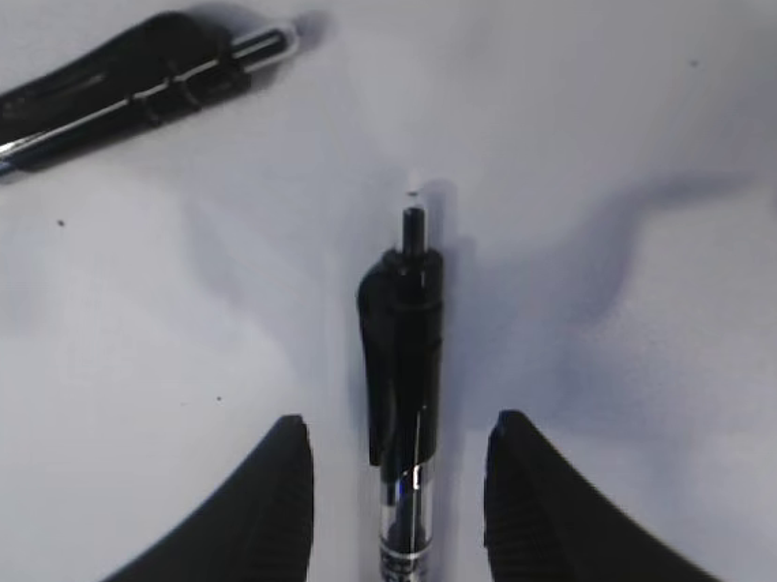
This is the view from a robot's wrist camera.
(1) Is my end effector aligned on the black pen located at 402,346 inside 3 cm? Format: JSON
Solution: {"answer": true}
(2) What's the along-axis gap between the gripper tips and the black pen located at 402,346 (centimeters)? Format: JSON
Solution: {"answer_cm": 1.0}
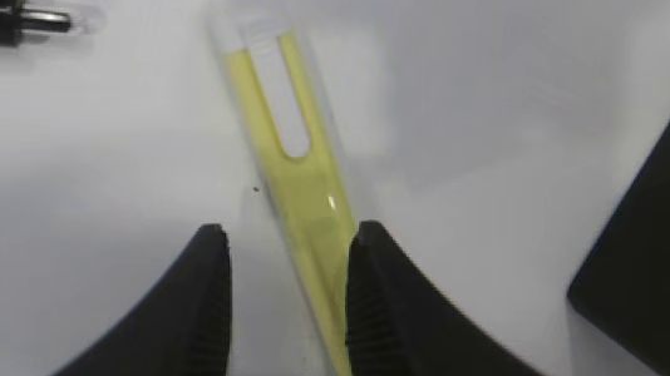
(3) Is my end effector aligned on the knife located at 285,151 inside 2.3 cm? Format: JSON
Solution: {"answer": true}
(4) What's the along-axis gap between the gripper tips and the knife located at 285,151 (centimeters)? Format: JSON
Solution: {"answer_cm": 1.5}
